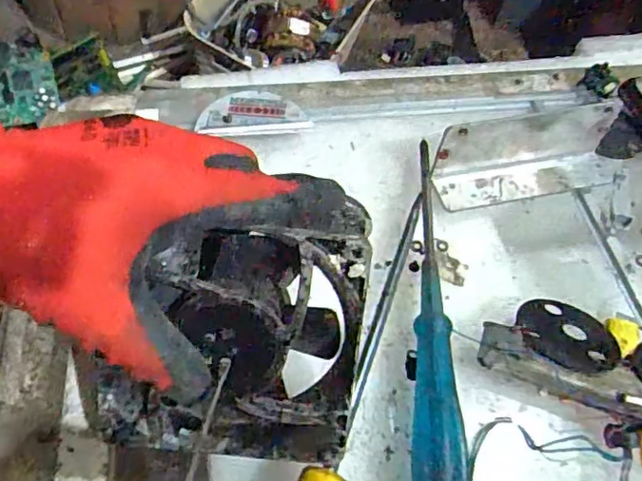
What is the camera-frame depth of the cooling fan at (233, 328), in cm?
26.6
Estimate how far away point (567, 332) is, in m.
0.329
